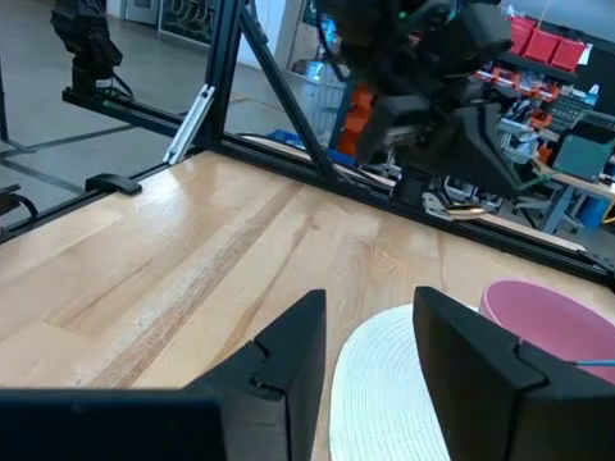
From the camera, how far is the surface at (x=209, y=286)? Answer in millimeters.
Estimated at 401 mm.

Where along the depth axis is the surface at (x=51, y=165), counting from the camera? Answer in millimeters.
It's about 2512 mm away.

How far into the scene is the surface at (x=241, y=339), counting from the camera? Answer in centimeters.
Close to 34.7 cm.

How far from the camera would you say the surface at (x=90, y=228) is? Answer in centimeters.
The surface at (x=90, y=228) sits about 43.5 cm away.

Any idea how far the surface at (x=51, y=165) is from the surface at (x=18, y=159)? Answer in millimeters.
Approximately 190 mm.

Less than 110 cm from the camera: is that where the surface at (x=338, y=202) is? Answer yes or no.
Yes.

